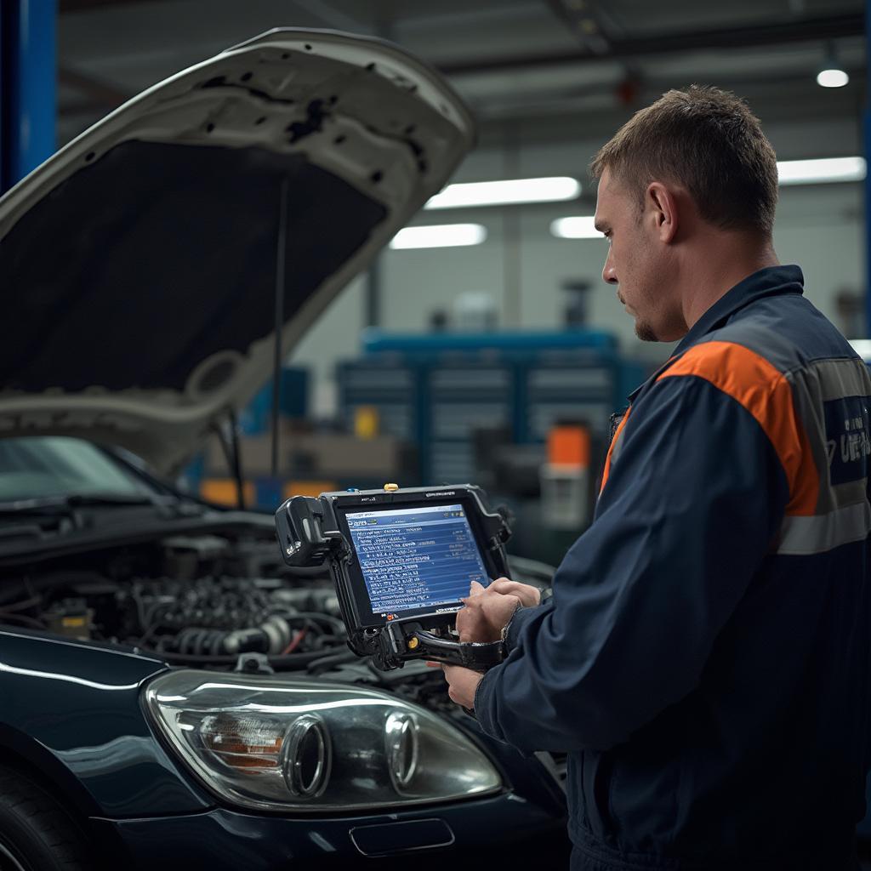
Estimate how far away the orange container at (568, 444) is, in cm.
615.2
